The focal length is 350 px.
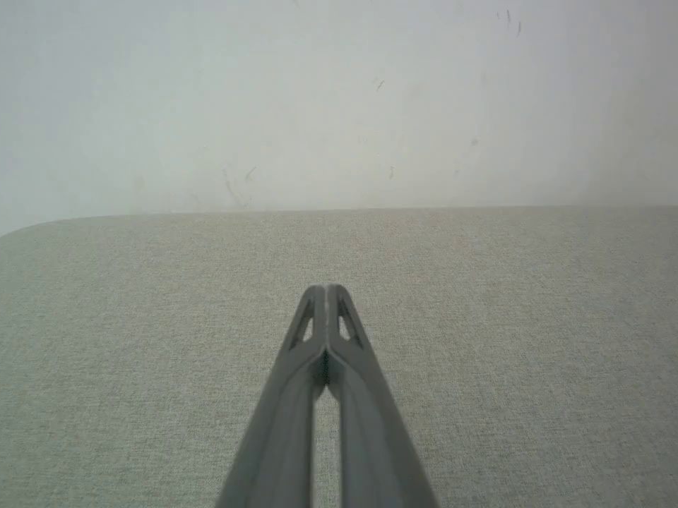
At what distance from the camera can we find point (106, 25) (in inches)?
16.85

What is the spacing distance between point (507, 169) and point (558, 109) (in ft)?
0.364

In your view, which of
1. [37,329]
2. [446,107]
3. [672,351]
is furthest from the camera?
[446,107]

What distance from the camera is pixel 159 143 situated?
0.518 metres

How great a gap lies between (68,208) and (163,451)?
0.556 m

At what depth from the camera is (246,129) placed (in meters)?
0.512

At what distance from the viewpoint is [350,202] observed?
58.2 centimetres

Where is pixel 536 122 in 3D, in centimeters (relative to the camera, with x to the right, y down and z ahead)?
(30.2, -20.2, 52.1)

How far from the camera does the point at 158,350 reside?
24.0 cm

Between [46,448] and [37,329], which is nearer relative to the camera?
[46,448]

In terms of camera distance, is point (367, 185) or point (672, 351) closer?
point (672, 351)

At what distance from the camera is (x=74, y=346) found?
0.242 metres

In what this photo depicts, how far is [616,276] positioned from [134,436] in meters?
0.377

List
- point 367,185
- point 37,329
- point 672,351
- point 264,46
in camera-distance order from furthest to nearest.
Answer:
point 367,185
point 264,46
point 37,329
point 672,351

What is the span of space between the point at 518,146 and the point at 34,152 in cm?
75.1

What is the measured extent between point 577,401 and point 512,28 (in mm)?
475

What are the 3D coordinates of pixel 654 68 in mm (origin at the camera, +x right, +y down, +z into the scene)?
(464, -273, 482)

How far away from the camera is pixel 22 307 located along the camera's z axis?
0.278 metres

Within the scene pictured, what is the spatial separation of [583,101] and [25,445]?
0.714 metres

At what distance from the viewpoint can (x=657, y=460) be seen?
0.176 m

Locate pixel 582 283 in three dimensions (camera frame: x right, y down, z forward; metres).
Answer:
(0.203, 0.025, 0.288)

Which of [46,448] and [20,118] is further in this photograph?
[20,118]

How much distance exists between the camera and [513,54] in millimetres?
471
